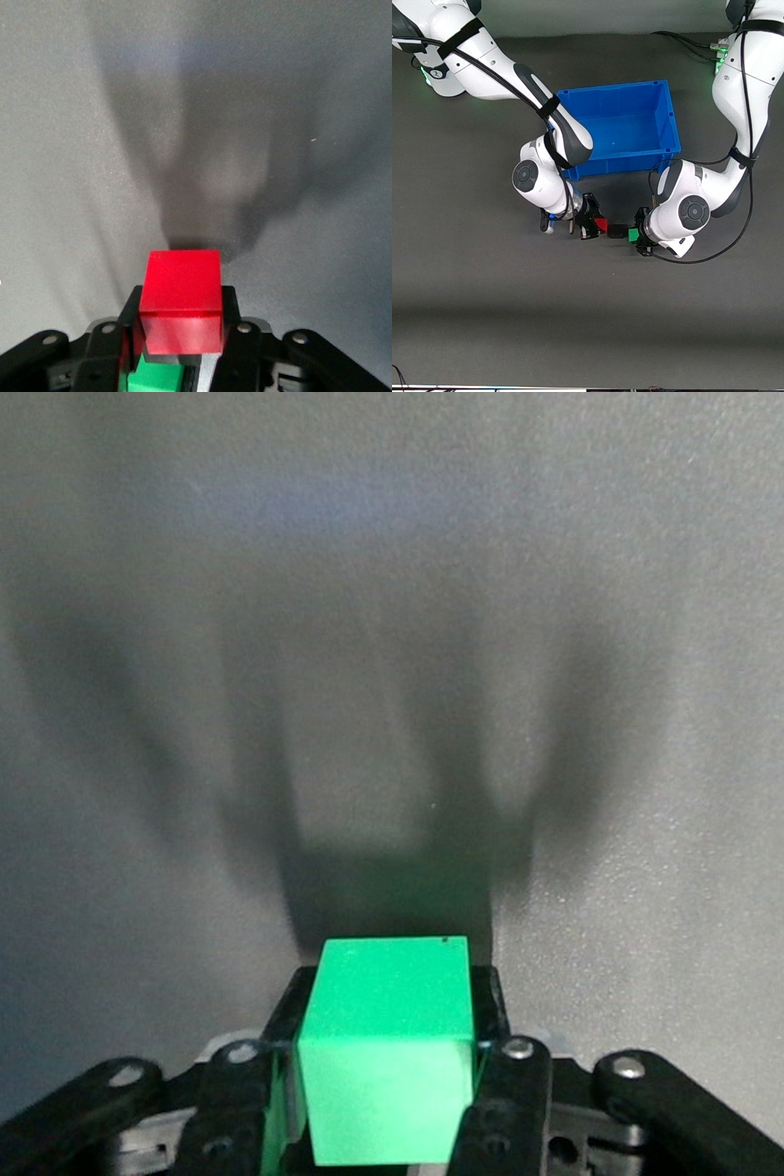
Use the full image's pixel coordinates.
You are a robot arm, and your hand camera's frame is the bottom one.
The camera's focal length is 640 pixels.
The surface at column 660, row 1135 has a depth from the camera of 0.090 meters.
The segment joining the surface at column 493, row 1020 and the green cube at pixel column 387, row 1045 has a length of 0.025 meters.
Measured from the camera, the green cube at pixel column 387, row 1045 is 0.117 meters away.
